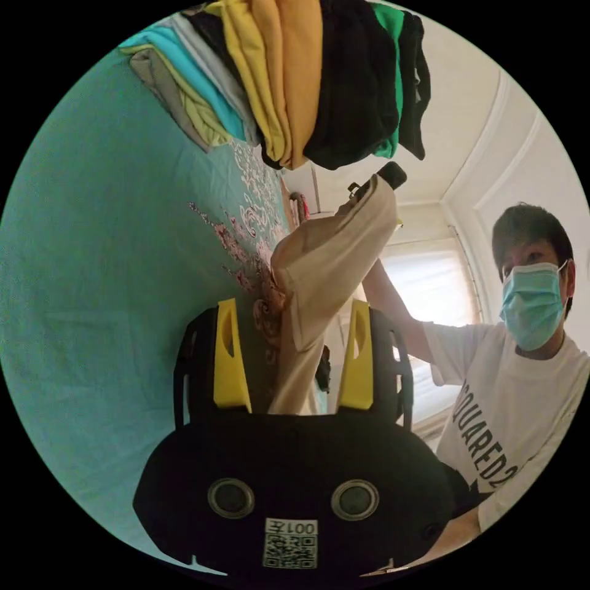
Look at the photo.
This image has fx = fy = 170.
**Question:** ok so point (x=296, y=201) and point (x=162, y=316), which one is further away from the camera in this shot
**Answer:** point (x=296, y=201)

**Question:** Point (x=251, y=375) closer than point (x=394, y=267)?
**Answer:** Yep

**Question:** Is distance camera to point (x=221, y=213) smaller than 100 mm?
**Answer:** Nope

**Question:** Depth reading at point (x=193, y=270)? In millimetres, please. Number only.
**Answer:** 168

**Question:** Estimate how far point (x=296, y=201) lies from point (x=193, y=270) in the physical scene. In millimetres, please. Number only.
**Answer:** 2028

